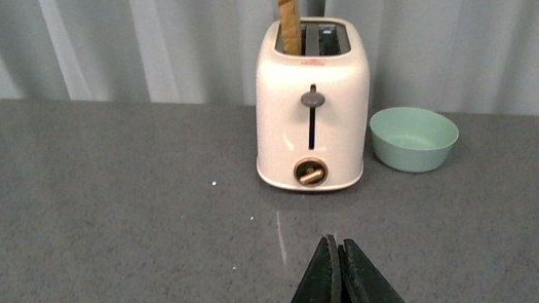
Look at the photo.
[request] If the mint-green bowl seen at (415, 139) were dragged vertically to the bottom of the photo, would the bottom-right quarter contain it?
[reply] Yes.
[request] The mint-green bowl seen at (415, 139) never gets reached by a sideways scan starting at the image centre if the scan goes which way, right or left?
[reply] Left.
